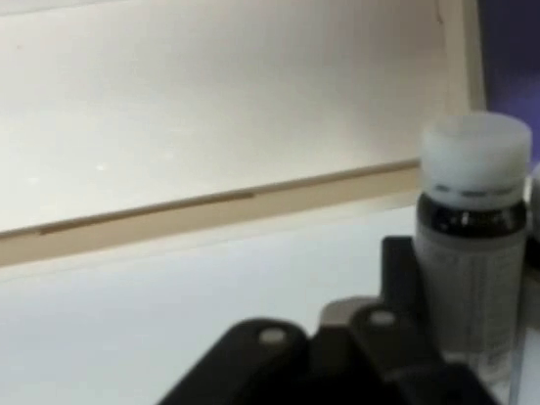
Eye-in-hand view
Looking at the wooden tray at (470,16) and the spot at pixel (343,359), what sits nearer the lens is the spot at pixel (343,359).
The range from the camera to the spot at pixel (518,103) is 10.8 inches.
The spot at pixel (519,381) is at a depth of 6.2 inches.
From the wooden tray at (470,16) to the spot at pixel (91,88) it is 5.4 inches.
